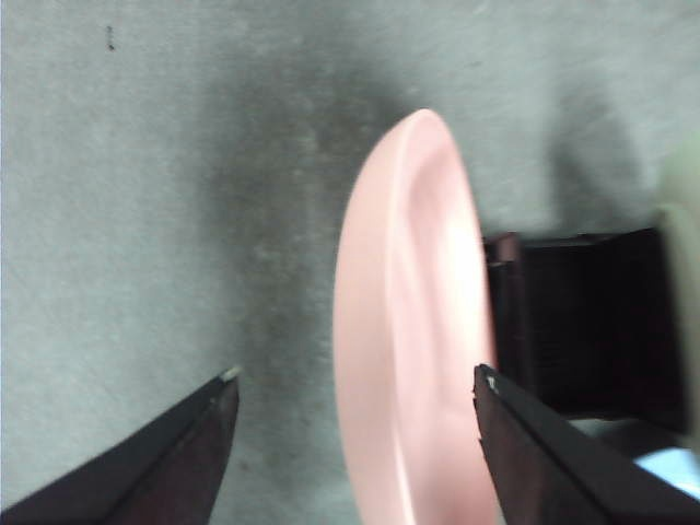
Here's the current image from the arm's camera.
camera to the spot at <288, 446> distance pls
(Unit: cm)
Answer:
about 29.4 centimetres
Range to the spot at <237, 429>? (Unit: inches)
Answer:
about 11.5 inches
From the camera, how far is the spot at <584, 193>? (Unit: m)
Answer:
about 0.345 metres
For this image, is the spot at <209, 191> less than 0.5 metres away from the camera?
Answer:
yes
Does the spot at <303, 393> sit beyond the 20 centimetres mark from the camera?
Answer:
yes
